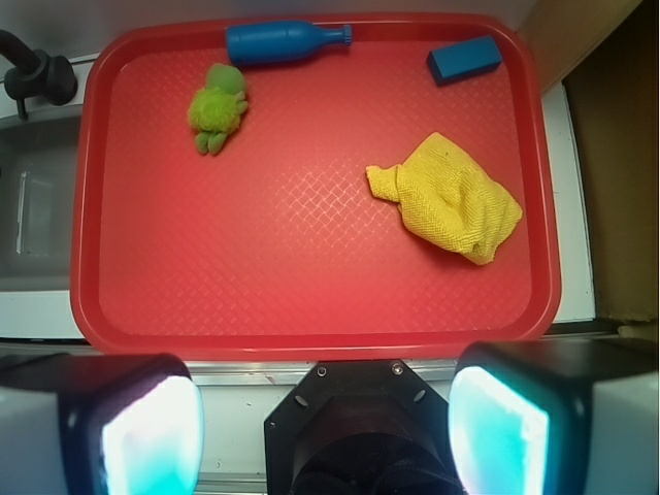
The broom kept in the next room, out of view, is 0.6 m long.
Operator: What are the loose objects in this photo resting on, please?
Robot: A red tray
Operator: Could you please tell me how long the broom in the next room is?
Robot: 0.6 m
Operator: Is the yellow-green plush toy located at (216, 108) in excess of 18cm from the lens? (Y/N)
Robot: Y
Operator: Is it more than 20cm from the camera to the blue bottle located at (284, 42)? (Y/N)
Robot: Y
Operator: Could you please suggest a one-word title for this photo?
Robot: Assortment
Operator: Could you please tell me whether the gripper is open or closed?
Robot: The gripper is open.
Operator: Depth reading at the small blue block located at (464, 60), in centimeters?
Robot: 32.2cm
